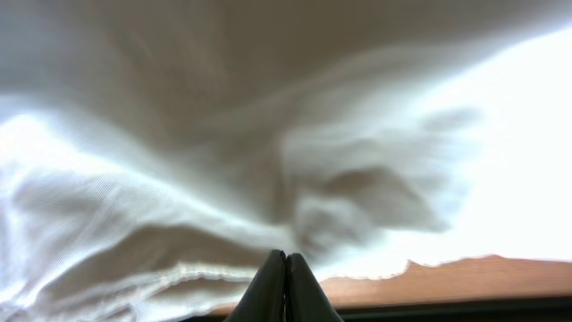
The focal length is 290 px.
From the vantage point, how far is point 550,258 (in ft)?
0.56

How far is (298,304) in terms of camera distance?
0.06 m

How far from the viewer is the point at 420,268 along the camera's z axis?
179 mm

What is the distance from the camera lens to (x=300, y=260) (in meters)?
0.08

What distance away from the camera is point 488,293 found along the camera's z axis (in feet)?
0.70

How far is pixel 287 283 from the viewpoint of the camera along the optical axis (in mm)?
79

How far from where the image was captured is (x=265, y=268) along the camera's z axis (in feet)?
0.25
